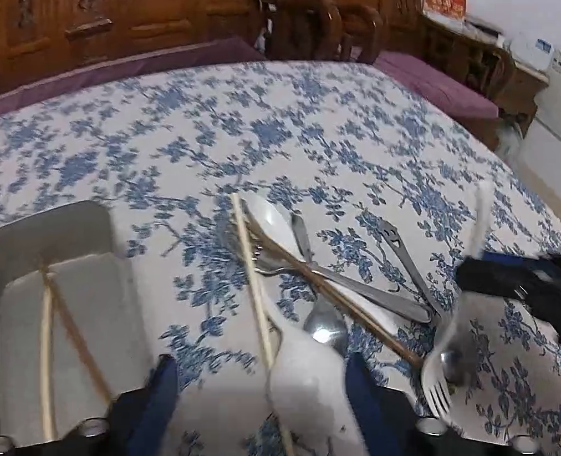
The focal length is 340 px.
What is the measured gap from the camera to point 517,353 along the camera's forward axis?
222 mm

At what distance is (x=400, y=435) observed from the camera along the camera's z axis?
6.8cm

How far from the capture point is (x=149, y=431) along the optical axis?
0.250ft

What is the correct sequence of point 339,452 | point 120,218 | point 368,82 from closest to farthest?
point 339,452, point 120,218, point 368,82

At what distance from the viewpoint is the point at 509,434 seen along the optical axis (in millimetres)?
172

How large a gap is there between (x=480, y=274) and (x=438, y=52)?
5.010ft

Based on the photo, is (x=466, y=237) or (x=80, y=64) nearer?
(x=466, y=237)

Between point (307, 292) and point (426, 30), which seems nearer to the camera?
point (307, 292)

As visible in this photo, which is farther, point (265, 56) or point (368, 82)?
point (265, 56)

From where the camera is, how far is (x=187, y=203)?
29.6cm

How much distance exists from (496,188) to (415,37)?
132.4 centimetres

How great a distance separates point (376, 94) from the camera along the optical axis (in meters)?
0.568

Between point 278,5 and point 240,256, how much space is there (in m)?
0.924

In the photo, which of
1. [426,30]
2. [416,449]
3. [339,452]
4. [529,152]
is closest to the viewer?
[416,449]

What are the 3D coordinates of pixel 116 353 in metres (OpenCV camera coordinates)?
(-0.105, 0.078, 0.189)

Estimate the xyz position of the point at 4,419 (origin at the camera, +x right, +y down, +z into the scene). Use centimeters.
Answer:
(-17.8, 11.6, 13.8)

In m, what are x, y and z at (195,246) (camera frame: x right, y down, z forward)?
(-0.067, 0.014, 0.263)

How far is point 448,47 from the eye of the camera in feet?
3.975

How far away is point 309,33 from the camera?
78.1 centimetres

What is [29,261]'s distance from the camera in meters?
0.214

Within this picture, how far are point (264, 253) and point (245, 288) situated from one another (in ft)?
0.102

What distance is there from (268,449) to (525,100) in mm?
1811

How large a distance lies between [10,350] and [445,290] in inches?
13.53
